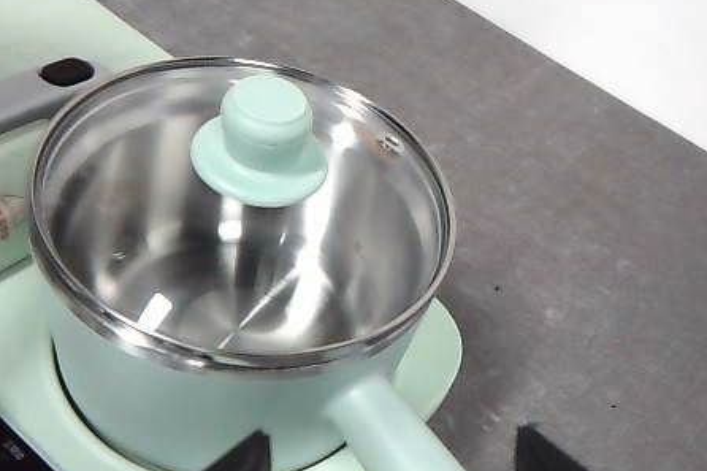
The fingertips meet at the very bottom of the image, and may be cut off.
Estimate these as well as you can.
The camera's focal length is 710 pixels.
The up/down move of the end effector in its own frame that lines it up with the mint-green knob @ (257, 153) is 25 millimeters up.
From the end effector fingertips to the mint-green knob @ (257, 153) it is 148 millimeters.
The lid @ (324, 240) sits 188 millimeters from the gripper's fingertips.
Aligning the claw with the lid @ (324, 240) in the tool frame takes 29 millimeters left and 21 millimeters down.
